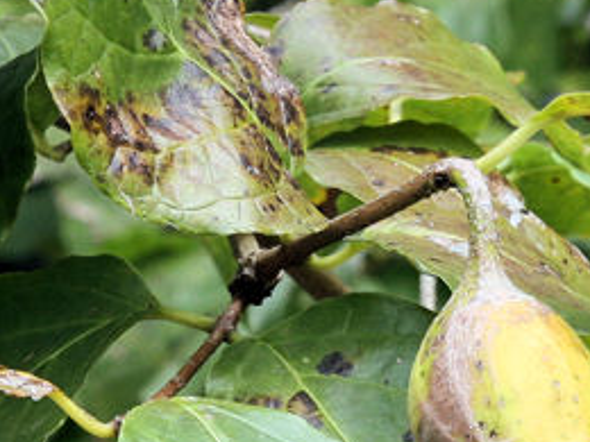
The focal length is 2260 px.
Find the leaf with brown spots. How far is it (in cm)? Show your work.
Pixel: (389, 69)
Edges: (273, 44), (529, 105)
Apparent span = sqrt((529 - 273)**2 + (105 - 44)**2) = 263 px
Physical span ~ 5.6 cm
Depth = focal length * physical span / apparent span = 2260 * 5.6 / 263 = 48.1 cm
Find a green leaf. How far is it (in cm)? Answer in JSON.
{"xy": [582, 309], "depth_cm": 42.4}
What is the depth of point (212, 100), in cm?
42.7
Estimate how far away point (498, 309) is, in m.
0.385
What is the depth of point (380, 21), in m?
0.486
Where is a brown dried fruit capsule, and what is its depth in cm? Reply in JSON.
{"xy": [518, 415], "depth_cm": 37.3}
